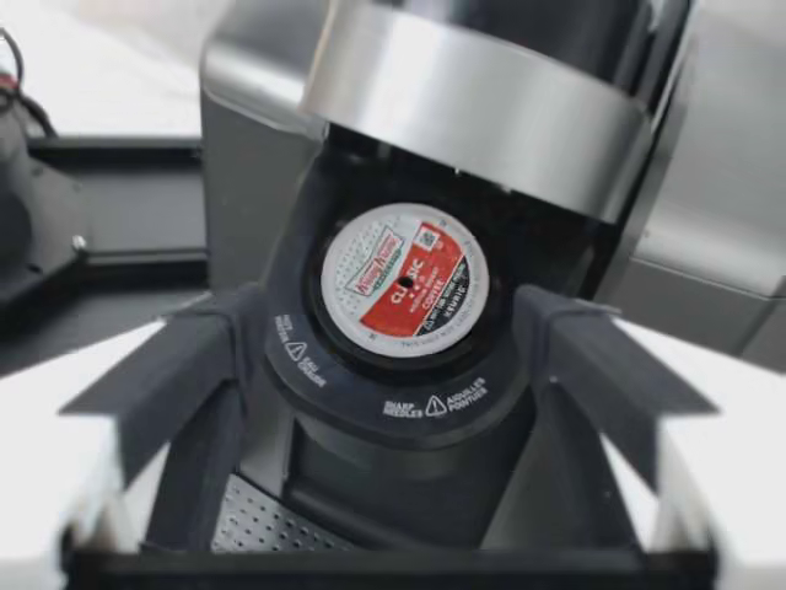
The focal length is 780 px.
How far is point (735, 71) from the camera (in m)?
0.32
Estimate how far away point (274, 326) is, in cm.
24.0
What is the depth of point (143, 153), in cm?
70.3
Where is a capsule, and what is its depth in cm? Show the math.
Pixel: (396, 274)
Opposite edges: (321, 280), (489, 280)
Size in the image = 489 - 321 = 168 px
Physical size ≈ 5.1 cm
Depth = focal length × physical size / size in the image = 780 × 5.1 / 168 = 23.7 cm
